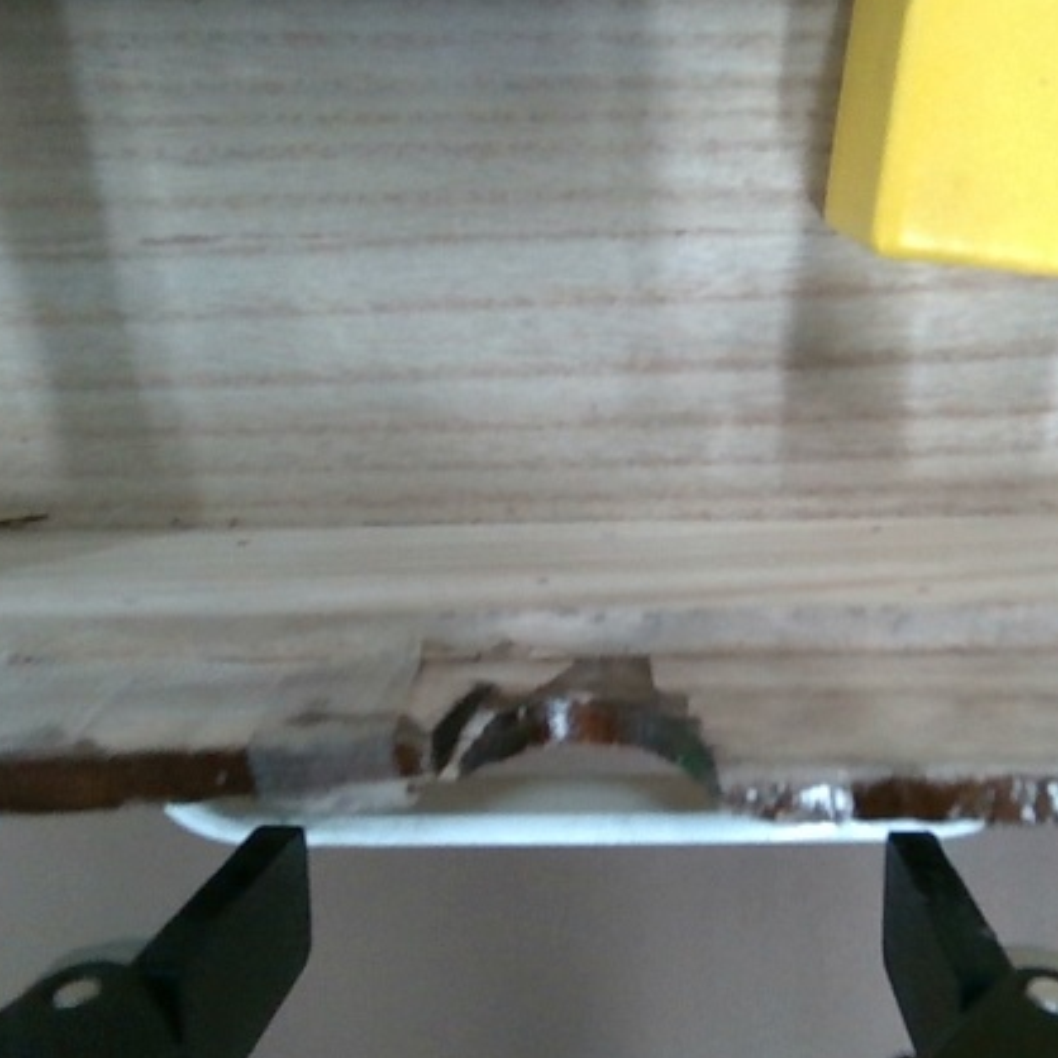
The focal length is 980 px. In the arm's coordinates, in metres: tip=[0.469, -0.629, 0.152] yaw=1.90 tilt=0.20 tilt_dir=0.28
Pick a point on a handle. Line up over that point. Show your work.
Handle: pixel (575, 826)
Where the gripper would land: (602, 831)
Error right in the image ≈ -0.005 m
Error up in the image ≈ 0.001 m
Image right, in the arm's axes = (cos(yaw), sin(yaw)) = (cos(1.90), sin(1.90)) = (-0.323, 0.946)
Image up, in the arm's axes = (-sin(yaw), cos(yaw)) = (-0.946, -0.323)
Move = error right * image right + error up * image up = -0.005 * (-0.323, 0.946) + 0.001 * (-0.946, -0.323) = (0.001, -0.005) m
New position = tip + move = (0.469, -0.629) + (0.001, -0.005) = (0.470, -0.634) m
Distance to move = sqrt(0.001^2 + (-0.005)^2) = 0.005 m
Lined up already (within 0.02 m)? 0.005 < 0.02, so yes
